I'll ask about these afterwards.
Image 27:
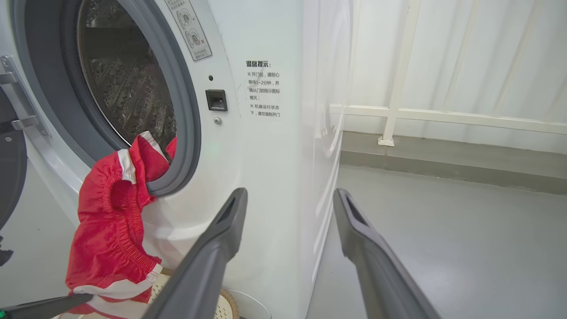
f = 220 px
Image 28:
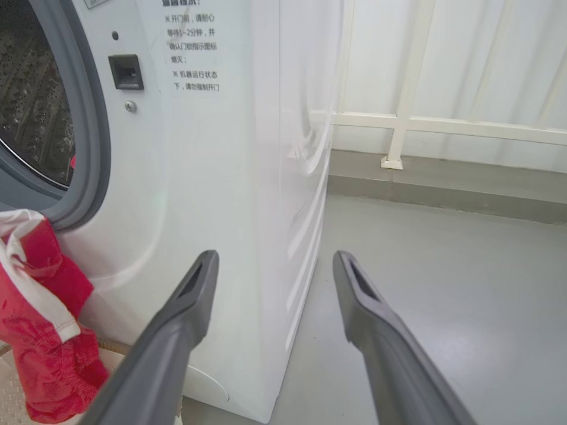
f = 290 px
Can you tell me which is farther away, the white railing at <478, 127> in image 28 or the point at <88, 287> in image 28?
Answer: the white railing at <478, 127> in image 28
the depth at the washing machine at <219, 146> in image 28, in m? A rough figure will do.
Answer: 0.17 meters
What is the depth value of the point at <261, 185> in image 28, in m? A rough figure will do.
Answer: 0.18 meters
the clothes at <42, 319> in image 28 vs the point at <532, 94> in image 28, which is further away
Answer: the point at <532, 94> in image 28
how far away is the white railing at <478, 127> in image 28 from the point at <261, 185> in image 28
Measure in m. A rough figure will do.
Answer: 0.91 meters
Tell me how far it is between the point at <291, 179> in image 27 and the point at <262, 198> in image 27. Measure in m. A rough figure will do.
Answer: 0.05 meters
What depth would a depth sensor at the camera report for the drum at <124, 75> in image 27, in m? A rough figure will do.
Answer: 0.51 meters
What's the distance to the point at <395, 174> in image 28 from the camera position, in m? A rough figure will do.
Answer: 0.94 meters
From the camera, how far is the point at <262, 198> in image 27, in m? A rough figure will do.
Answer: 0.24 meters
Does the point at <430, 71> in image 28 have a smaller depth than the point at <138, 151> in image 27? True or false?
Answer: false
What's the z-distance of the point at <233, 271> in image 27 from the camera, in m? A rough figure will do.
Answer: 0.33 meters
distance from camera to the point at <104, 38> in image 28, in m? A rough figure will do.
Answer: 0.17 meters
